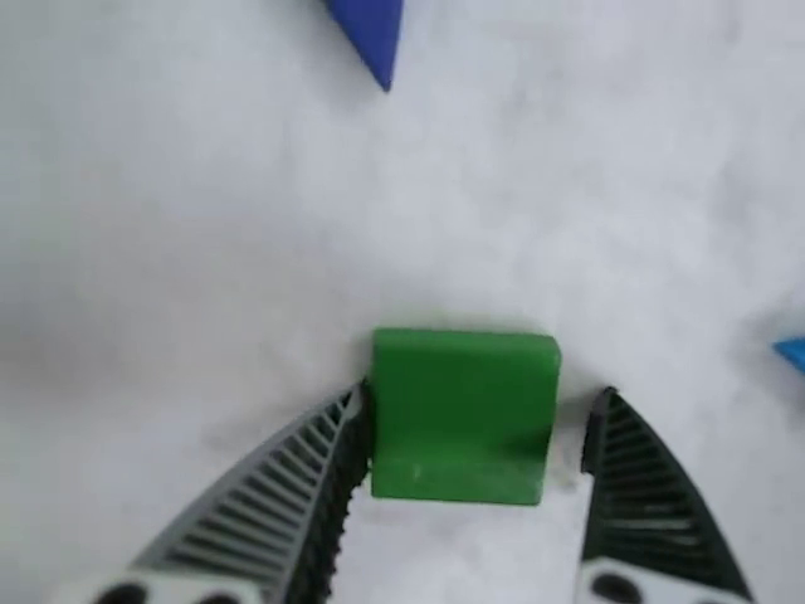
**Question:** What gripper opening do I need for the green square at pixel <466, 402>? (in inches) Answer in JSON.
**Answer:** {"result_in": 1.3}

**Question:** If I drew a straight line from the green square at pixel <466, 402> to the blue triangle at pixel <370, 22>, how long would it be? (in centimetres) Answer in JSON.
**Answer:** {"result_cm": 6.5}

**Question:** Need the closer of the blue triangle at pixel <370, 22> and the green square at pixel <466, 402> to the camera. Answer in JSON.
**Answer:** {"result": "blue triangle"}

